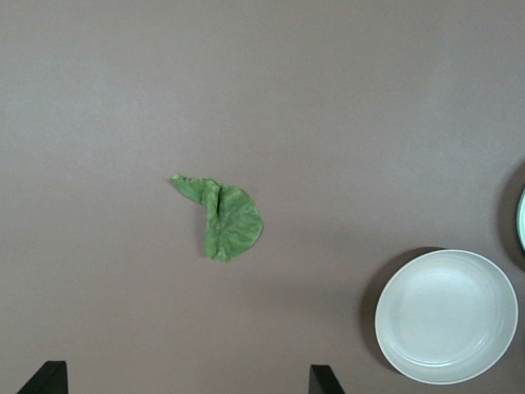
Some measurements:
(1) Pulling the beige plate at <445, 316> toward the side edge of the photo it's closest to: left or right? Return JSON.
Solution: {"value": "right"}
(2) If the beige plate at <445, 316> were pushed directly toward the centre of the photo, which way would it move in the image, left or right? Return JSON.
Solution: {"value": "left"}
